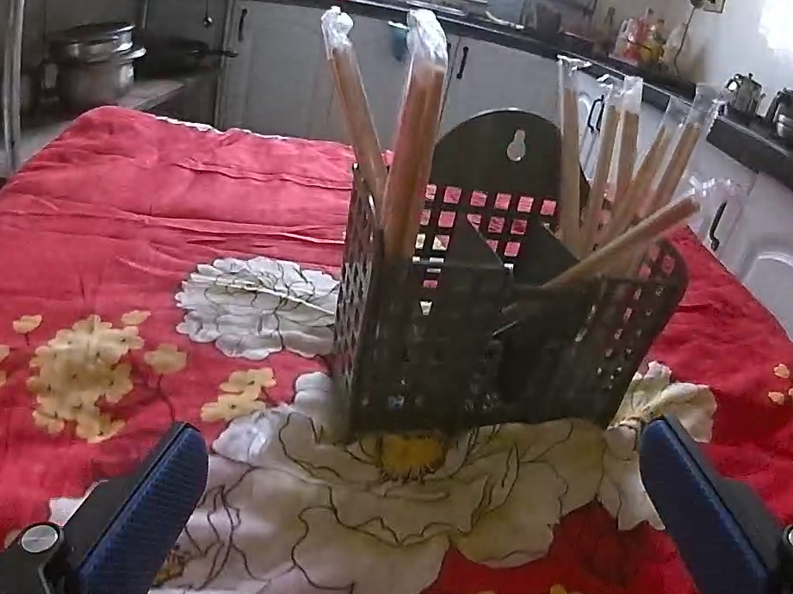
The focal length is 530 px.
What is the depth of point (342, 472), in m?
0.234
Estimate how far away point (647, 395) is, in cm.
33.5
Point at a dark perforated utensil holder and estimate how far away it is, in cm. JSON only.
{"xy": [448, 340], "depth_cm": 24.2}
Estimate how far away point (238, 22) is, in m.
1.669
